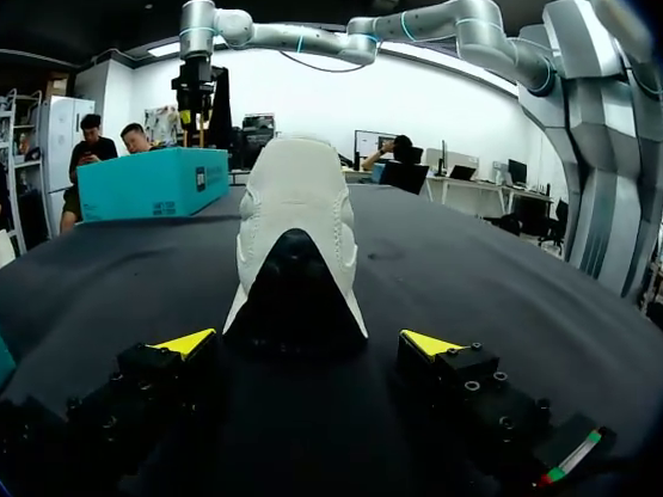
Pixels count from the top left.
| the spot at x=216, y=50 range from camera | 239.6 cm. |
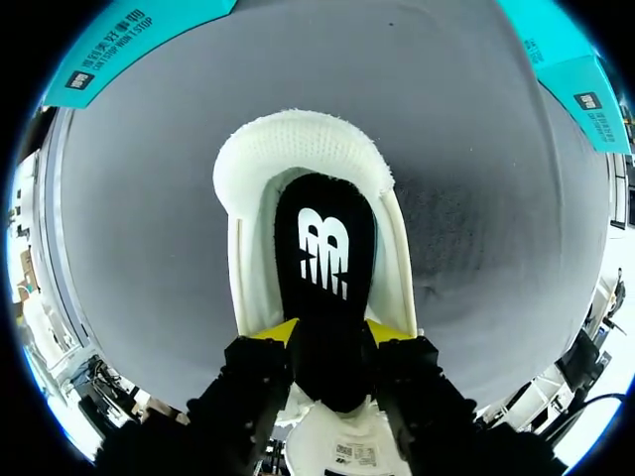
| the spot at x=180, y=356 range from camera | 19.8 cm. |
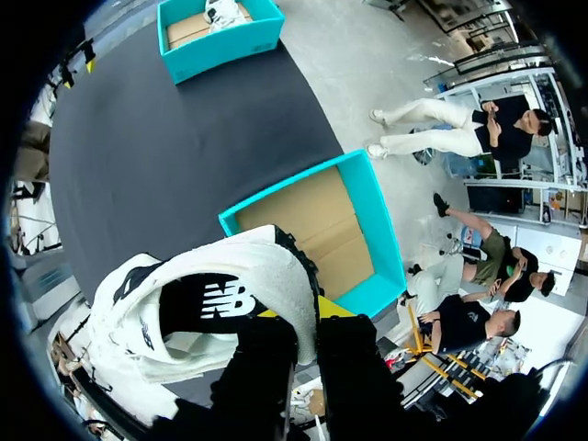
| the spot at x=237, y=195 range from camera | 41.7 cm. |
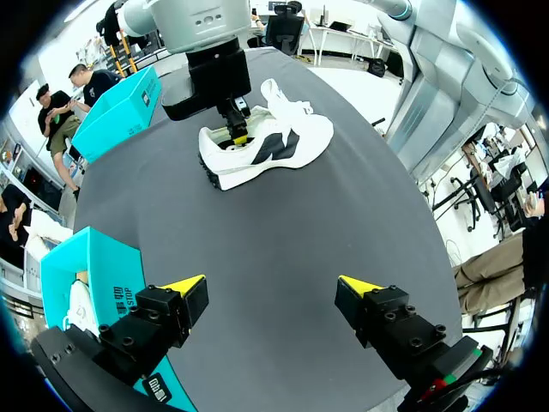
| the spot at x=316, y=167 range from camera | 36.8 cm. |
